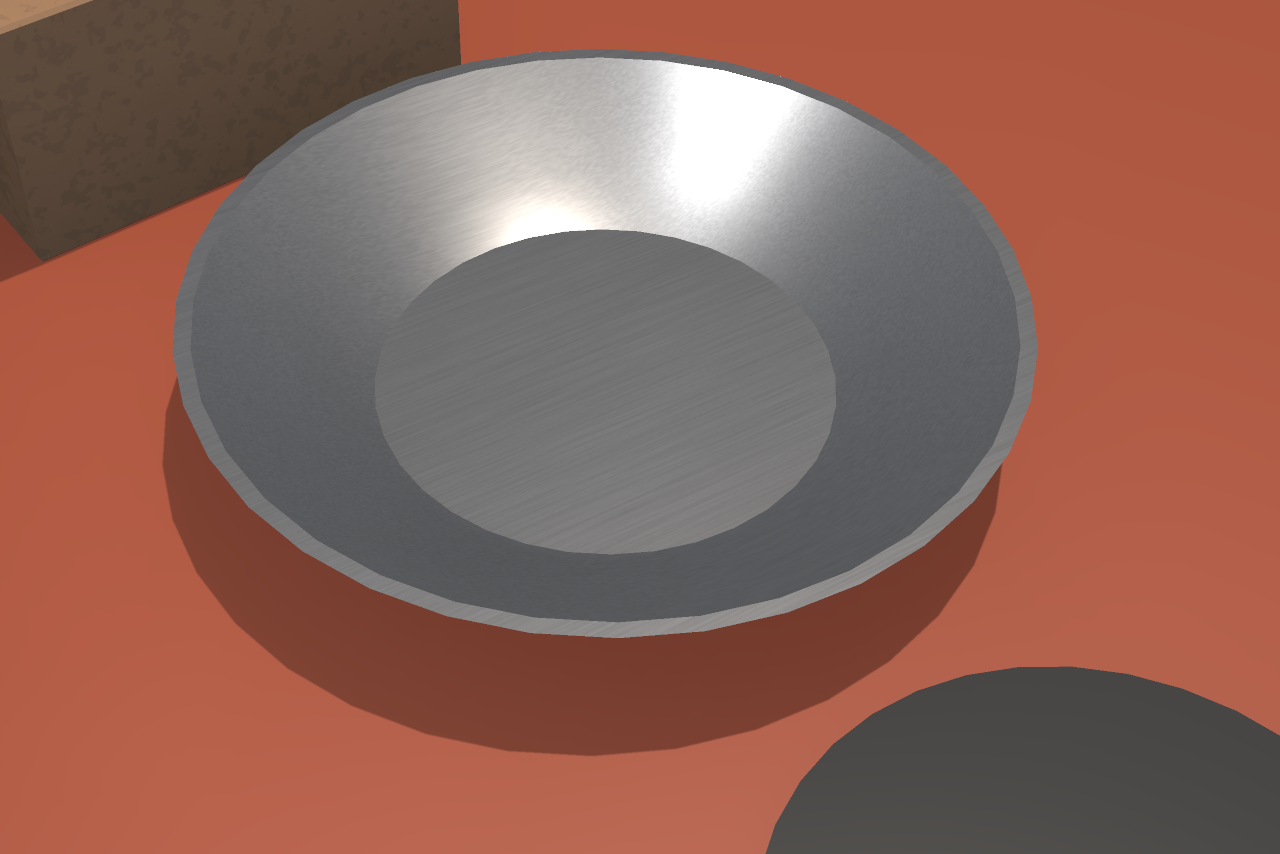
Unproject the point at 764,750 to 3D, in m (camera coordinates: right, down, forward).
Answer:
(0.020, 0.051, 0.311)

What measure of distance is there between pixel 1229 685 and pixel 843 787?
6.9cm

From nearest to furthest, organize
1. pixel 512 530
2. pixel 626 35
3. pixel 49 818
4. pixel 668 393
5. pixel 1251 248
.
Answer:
pixel 49 818 → pixel 512 530 → pixel 668 393 → pixel 1251 248 → pixel 626 35

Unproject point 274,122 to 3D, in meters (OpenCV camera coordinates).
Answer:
(-0.074, -0.062, 0.403)

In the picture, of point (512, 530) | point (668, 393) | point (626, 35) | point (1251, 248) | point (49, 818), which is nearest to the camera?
point (49, 818)

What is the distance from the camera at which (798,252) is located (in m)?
0.383

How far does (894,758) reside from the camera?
0.306 meters

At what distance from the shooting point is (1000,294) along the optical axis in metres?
0.354

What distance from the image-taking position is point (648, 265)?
0.385 metres

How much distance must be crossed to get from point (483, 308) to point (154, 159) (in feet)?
0.241

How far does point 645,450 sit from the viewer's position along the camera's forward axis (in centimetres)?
35.0

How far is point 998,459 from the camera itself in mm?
324

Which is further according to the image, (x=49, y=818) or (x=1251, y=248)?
(x=1251, y=248)

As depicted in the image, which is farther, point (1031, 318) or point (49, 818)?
point (1031, 318)

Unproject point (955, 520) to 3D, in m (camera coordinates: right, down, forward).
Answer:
(0.055, 0.016, 0.346)

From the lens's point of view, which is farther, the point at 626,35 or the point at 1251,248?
the point at 626,35

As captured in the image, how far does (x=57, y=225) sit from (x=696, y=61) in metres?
0.130

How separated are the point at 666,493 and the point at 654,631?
0.164 feet

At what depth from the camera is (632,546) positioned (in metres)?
0.334

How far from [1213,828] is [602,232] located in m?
0.165

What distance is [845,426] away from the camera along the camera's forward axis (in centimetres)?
35.3

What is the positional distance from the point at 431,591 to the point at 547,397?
66 mm

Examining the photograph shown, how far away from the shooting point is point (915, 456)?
13.23 inches
